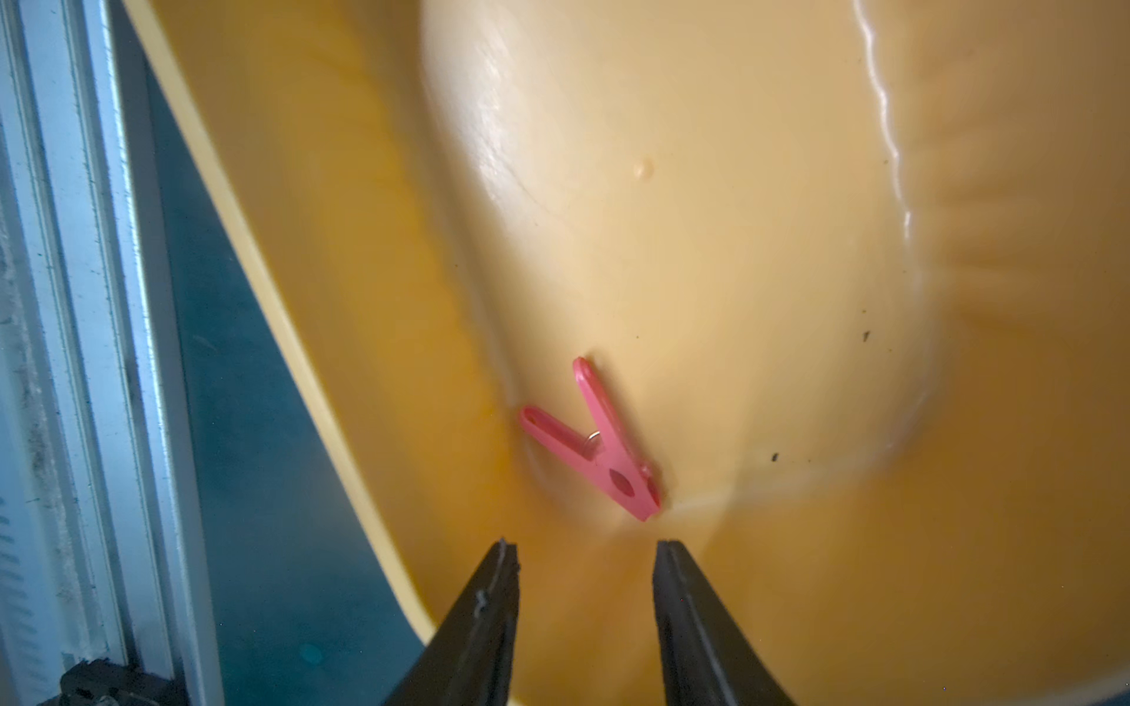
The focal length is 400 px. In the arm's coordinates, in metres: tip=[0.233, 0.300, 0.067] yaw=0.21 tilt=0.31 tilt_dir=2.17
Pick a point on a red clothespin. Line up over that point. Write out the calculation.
Red clothespin: at (602, 454)
Going straight down, the gripper lands at: (601, 474)
Error right in the image ≈ 0.000 m
Error up in the image ≈ 0.006 m
Image right, in the arm's axes = (cos(yaw), sin(yaw)) = (cos(0.21), sin(0.21)) = (0.978, 0.208)
Image up, in the arm's axes = (-sin(yaw), cos(yaw)) = (-0.208, 0.978)
Move = error right · image right + error up · image up = 0.000 · (0.978, 0.208) + 0.006 · (-0.208, 0.978) = (-0.001, 0.006) m
Target = tip + move = (0.233, 0.300) + (-0.001, 0.006) = (0.232, 0.306) m
Length of the move = √((-0.001)² + 0.006²) = 0.006 m
Lined up before the move (within 0.02 m)? 0.006 < 0.02, so yes
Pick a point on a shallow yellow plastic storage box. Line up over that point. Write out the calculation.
Shallow yellow plastic storage box: at (802, 207)
Going straight down, the gripper lands at: (601, 474)
Error right in the image ≈ 0.061 m
Error up in the image ≈ 0.085 m
Image right, in the arm's axes = (cos(yaw), sin(yaw)) = (cos(0.21), sin(0.21)) = (0.978, 0.208)
Image up, in the arm's axes = (-sin(yaw), cos(yaw)) = (-0.208, 0.978)
Move = error right · image right + error up · image up = 0.061 · (0.978, 0.208) + 0.085 · (-0.208, 0.978) = (0.042, 0.096) m
Target = tip + move = (0.233, 0.300) + (0.042, 0.096) = (0.275, 0.396) m
Length of the move = √(0.042² + 0.096²) = 0.105 m
Lined up before the move (within 0.02 m)? 0.105 ≥ 0.02, so no
